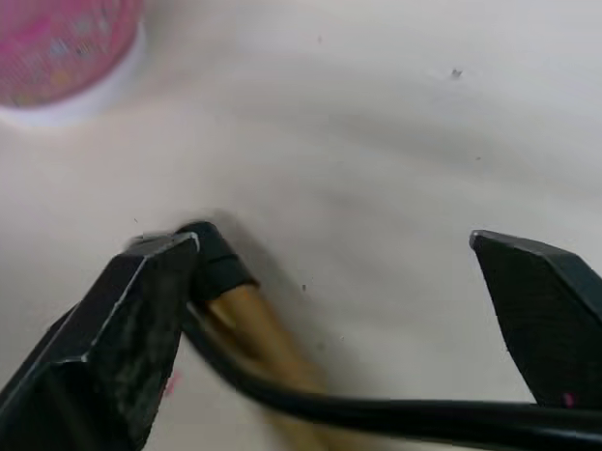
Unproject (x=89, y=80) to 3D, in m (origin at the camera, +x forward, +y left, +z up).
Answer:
(0.222, 0.128, 0.087)

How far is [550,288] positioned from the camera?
0.070 m

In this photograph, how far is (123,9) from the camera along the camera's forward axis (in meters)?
0.210

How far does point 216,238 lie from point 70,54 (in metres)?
0.135

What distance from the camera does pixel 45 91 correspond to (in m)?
0.210

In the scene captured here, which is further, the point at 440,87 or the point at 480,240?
the point at 440,87

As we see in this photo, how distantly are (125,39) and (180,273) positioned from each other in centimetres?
20.3

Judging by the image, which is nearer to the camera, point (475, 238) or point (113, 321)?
point (113, 321)

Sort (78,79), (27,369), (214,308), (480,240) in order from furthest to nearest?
(78,79) → (214,308) → (480,240) → (27,369)

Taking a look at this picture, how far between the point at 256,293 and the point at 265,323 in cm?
1.4

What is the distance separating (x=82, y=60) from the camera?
0.208m

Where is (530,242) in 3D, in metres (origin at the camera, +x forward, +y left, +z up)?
(0.084, -0.051, -0.004)

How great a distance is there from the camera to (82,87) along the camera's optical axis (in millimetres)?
223

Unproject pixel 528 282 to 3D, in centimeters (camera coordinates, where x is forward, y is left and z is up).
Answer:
(7.8, -4.7, -1.2)

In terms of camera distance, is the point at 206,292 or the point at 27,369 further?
the point at 206,292

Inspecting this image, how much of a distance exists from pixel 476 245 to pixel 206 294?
4.22 inches

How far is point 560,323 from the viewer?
0.068m

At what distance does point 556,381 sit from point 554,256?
0.023 meters

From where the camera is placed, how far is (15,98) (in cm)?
20.7

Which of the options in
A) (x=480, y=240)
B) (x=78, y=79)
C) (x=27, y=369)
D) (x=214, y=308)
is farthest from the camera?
(x=78, y=79)

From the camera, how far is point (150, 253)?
0.073 meters

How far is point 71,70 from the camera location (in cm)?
20.8

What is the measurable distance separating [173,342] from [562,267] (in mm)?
78
